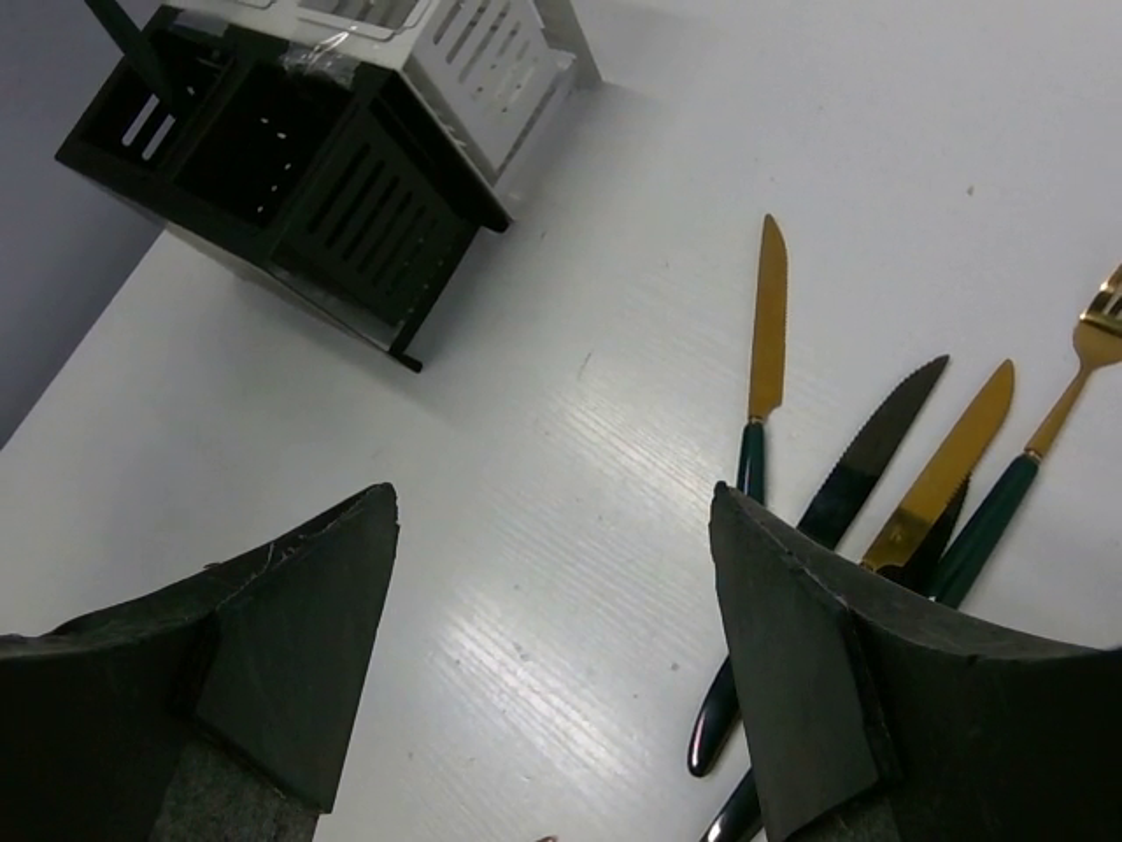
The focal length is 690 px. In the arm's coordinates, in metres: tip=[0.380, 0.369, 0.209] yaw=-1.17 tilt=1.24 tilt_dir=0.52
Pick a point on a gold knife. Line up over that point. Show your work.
Gold knife: pixel (959, 451)
Going straight down, the gripper lands at: (706, 590)
Error right in the picture ≈ 0.113 m
Error up in the picture ≈ 0.055 m
Picture right, in the arm's axes = (cos(yaw), sin(yaw)) = (cos(-1.17), sin(-1.17)) = (0.390, -0.921)
Picture up, in the arm's axes = (-sin(yaw), cos(yaw)) = (0.921, 0.390)
Move = error right × picture right + error up × picture up = 0.113 × (0.390, -0.921) + 0.055 × (0.921, 0.390) = (0.095, -0.083) m
Target = tip + move = (0.380, 0.369) + (0.095, -0.083) = (0.475, 0.286) m
Length of the move = √(0.095² + (-0.083)²) = 0.126 m
Lined up before the move (within 0.02 m)? 0.126 ≥ 0.02, so no
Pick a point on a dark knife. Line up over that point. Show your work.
Dark knife: pixel (835, 507)
Going straight down, the gripper lands at: (706, 590)
Error right in the picture ≈ 0.060 m
Error up in the picture ≈ 0.034 m
Picture right, in the arm's axes = (cos(yaw), sin(yaw)) = (cos(-1.17), sin(-1.17)) = (0.390, -0.921)
Picture up, in the arm's axes = (-sin(yaw), cos(yaw)) = (0.921, 0.390)
Move = error right × picture right + error up × picture up = 0.060 × (0.390, -0.921) + 0.034 × (0.921, 0.390) = (0.055, -0.042) m
Target = tip + move = (0.380, 0.369) + (0.055, -0.042) = (0.435, 0.327) m
Length of the move = √(0.055² + (-0.042)²) = 0.069 m
Lined up before the move (within 0.02 m)? 0.069 ≥ 0.02, so no
